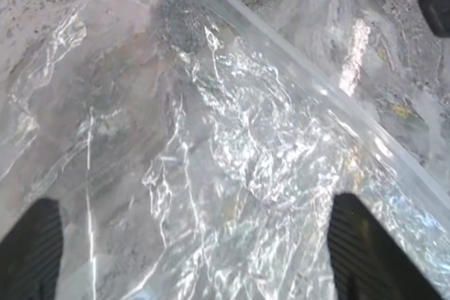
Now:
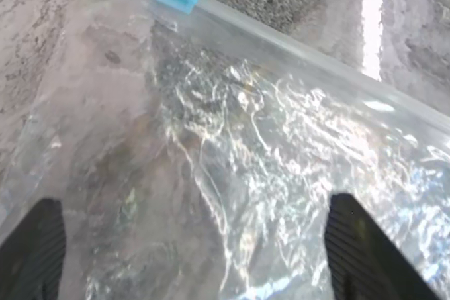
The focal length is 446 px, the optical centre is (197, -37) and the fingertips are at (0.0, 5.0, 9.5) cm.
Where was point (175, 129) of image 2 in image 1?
[161, 48]
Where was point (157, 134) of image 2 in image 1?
[148, 48]
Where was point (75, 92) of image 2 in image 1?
[102, 4]
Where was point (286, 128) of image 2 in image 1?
[235, 70]
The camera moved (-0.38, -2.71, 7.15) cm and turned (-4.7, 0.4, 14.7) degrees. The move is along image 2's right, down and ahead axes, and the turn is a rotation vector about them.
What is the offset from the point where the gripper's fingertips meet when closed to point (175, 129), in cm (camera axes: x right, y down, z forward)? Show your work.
In image 1: (161, 48)
Lens distortion: small
Without the rotation = (161, 48) rotated by (4.7, -0.4, -14.7) degrees = (176, 18)
Disparity in y = 18 - 129 = -111 px
Pixels from centre = 18 - (-37) = 55 px
Depth = (focal length · move down - pixels from centre · move ahead) / disparity = (446 · (-2.71) - 55 · 7.15) / (-111) = (-1208.66 - 393.25) / (-111) = -1601.91 / (-111) = 14.4 cm
Right of the camera ≈ -0.7 cm
Down from the camera ≈ 5.0 cm
Offset = (right, down, depth) - fingertips = (-0.7, 5.0, 14.4) - (0.0, 5.0, 9.5) = (-0.7, 0.0, 4.9) cm
Between the fingers? no
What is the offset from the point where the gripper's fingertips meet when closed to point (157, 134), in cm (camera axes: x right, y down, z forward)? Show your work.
In image 1: (148, 48)
Lens distortion: small
Without the rotation = (148, 48) rotated by (4.7, -0.4, -14.7) degrees = (164, 21)
Disparity in y = 21 - 134 = -113 px
Pixels from centre = 21 - (-37) = 58 px
Depth = (focal length · move down - pixels from centre · move ahead) / disparity = (446 · (-2.71) - 58 · 7.15) / (-113) = (-1208.66 - 414.7) / (-113) = -1623.36 / (-113) = 14.4 cm
Right of the camera ≈ -1.3 cm
Down from the camera ≈ 5.1 cm
Offset = (right, down, depth) - fingertips = (-1.3, 5.1, 14.4) - (0.0, 5.0, 9.5) = (-1.3, 0.1, 4.9) cm
Between the fingers? no
